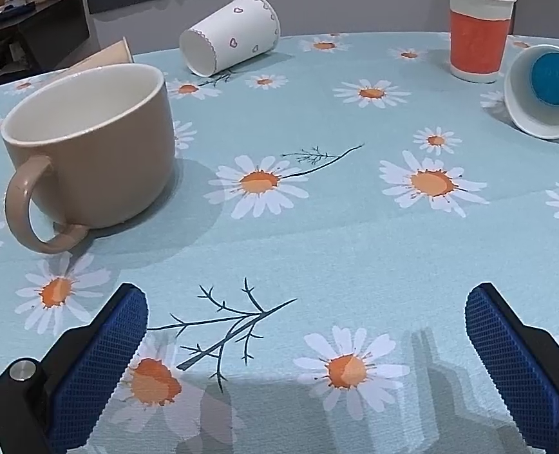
farther target (the beige mug located at column 100, row 150, the surface at column 509, row 84) - the surface at column 509, row 84
farther target (the orange-banded cup located at column 478, row 34, the surface at column 1, row 292) - the orange-banded cup located at column 478, row 34
farther target (the heart-print cup located at column 232, row 34, the surface at column 160, row 114) - the heart-print cup located at column 232, row 34
farther target (the surface at column 406, row 84, the surface at column 500, row 418) - the surface at column 406, row 84
farther target (the surface at column 516, row 88, the surface at column 94, row 308) - the surface at column 516, row 88
